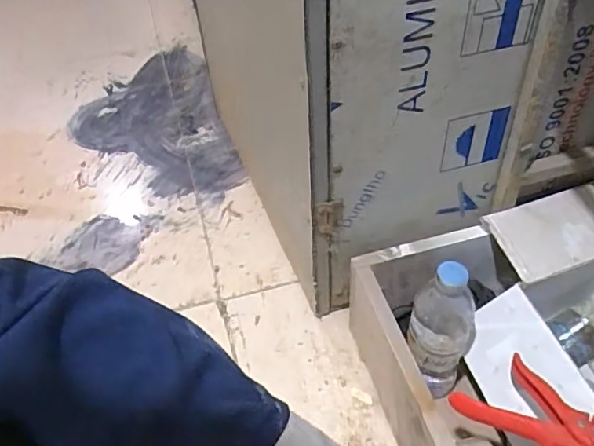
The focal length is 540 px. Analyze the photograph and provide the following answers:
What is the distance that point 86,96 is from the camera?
125.7 cm

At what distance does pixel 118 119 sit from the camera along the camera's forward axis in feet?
3.766

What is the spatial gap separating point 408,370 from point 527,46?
341mm

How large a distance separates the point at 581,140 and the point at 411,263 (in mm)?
283

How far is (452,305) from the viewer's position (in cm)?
58.5

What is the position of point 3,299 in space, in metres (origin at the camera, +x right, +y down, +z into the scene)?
(-0.141, 0.037, 0.262)

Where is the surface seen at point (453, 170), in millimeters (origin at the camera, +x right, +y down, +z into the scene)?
(184, -62, 642)

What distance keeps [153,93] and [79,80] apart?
0.210 m

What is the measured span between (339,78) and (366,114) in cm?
5.6

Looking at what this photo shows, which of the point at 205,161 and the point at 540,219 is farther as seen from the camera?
the point at 205,161

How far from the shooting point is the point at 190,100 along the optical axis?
1.206 metres

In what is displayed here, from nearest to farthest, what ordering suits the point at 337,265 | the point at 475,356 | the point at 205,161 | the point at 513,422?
the point at 513,422
the point at 475,356
the point at 337,265
the point at 205,161

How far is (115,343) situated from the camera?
0.937 feet

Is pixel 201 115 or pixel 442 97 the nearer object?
pixel 442 97

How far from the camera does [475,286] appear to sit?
2.348ft

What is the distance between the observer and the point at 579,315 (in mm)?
651

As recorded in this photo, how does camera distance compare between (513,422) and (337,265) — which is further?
(337,265)

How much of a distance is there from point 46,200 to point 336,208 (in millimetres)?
618

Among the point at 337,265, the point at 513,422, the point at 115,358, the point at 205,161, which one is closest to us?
the point at 115,358

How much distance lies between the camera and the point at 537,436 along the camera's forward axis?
468 mm

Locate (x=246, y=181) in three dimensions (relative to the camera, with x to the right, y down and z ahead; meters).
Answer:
(-0.091, -0.075, 0.984)

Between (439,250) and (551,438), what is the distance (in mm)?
260

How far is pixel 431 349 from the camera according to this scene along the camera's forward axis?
1.924 ft
